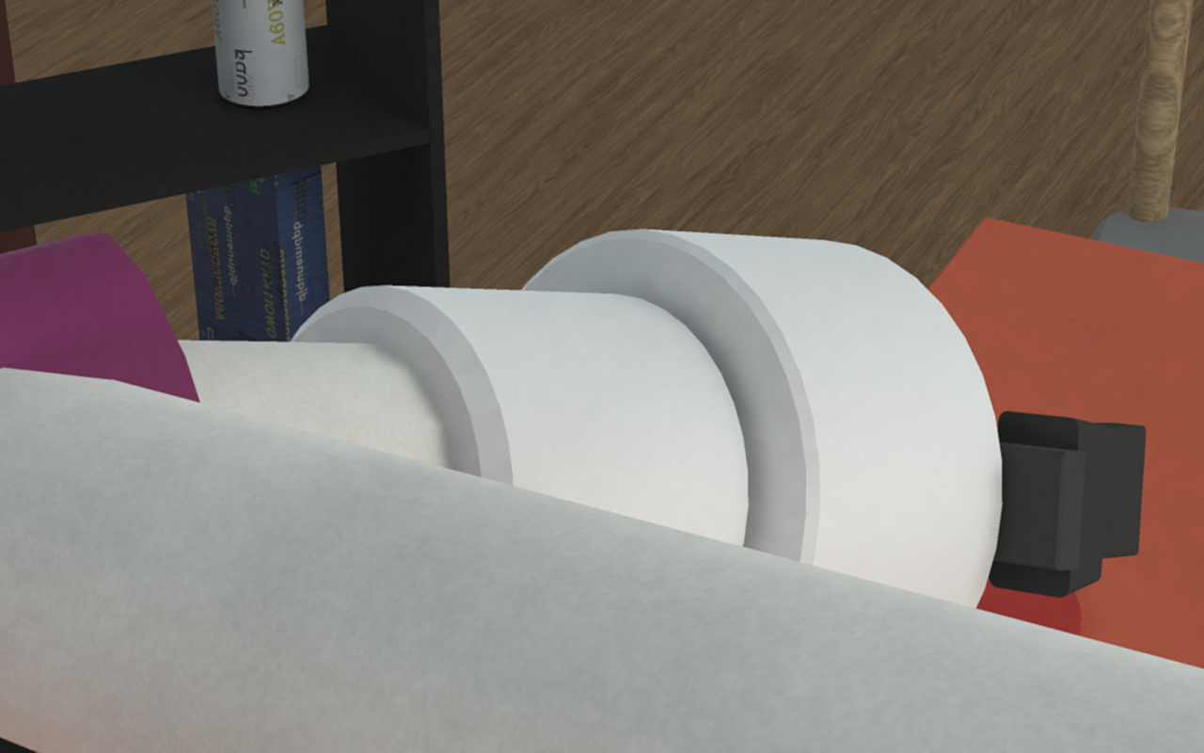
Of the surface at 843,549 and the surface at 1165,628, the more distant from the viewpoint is the surface at 1165,628.
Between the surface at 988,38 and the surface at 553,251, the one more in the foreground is the surface at 553,251.
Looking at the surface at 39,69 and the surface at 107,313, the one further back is the surface at 39,69.
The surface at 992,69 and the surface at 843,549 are 9 ft apart.
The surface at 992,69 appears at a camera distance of 10 ft.
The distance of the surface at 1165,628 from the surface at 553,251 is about 7 ft.
